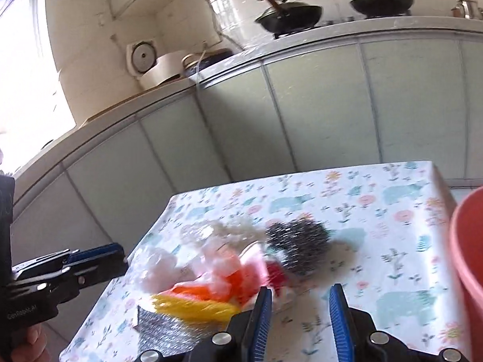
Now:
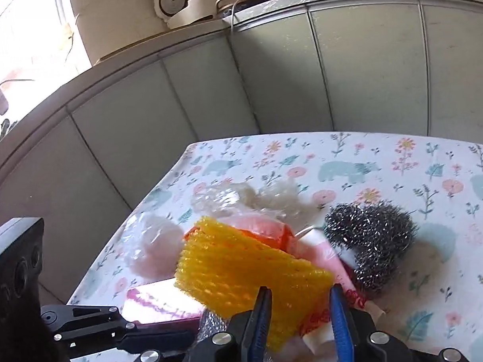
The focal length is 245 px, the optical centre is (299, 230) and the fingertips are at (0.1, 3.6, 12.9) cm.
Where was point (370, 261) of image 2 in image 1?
[298, 258]
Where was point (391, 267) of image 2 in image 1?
[315, 260]
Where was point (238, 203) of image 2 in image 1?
[212, 234]
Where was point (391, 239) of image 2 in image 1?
[313, 243]
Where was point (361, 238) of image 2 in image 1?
[290, 244]
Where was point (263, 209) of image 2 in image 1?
[229, 236]
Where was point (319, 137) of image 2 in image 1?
[270, 181]
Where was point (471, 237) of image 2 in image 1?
[378, 232]
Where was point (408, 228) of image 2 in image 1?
[326, 235]
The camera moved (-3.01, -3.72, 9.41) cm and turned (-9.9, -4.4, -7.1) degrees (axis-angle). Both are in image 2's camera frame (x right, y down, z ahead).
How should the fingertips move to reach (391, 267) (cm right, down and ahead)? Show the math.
Same point in image 1: (315, 260)
Lens distortion: too large to triangulate
Depth ≈ 14.8 cm
Right of the camera ≈ 5.9 cm
Down from the camera ≈ 2.4 cm
Offset = (right, down, depth) − fingertips = (5.9, 2.4, 14.8) − (0.1, 3.6, 12.9) = (5.8, -1.2, 1.9) cm
Between the fingers? no
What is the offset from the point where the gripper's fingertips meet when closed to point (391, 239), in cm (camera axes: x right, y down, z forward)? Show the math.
Same point in image 1: (313, 243)
Lens distortion: too large to triangulate
Depth ≈ 14.7 cm
Right of the camera ≈ 5.8 cm
Down from the camera ≈ 0.5 cm
Offset = (right, down, depth) − fingertips = (5.8, 0.5, 14.7) − (0.1, 3.6, 12.9) = (5.7, -3.1, 1.8) cm
Between the fingers? no
